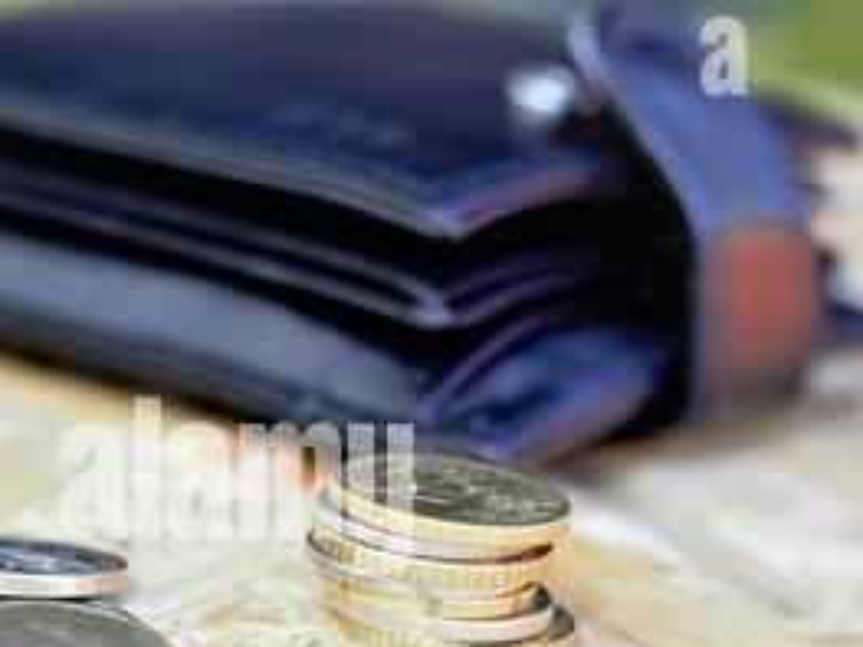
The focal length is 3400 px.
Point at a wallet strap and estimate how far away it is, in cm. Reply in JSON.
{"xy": [716, 205], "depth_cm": 40.9}
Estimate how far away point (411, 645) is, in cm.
33.1
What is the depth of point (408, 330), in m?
0.398
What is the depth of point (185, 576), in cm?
35.4
